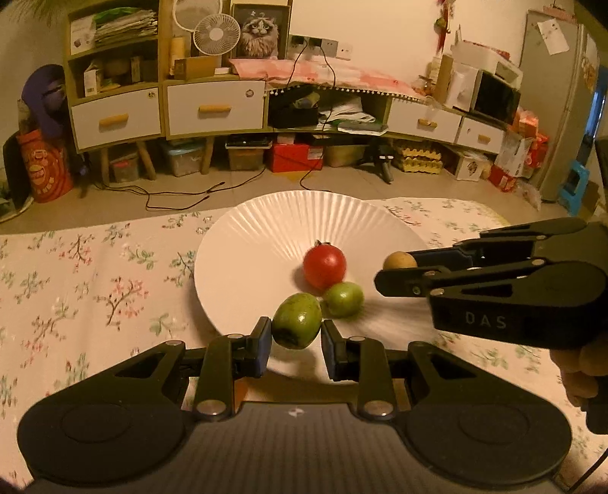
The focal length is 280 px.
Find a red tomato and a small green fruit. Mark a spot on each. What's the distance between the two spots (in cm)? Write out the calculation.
Red tomato: pixel (325, 266), depth: about 23.5 cm
Small green fruit: pixel (343, 299), depth: about 21.7 cm
Difference in the image plane: about 2.8 cm
Depth difference = 23.5 - 21.7 = 1.8 cm
Total distance = sqrt(difference in the image plane^2 + depth difference^2) = sqrt(2.8^2 + 1.8^2) = 3.3 cm
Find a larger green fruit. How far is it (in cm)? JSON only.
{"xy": [297, 320], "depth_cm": 14.5}
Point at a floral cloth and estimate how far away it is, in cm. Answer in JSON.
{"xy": [95, 296], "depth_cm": 21.5}
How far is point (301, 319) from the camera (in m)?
0.145
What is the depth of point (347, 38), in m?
1.034
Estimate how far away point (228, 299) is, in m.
0.203
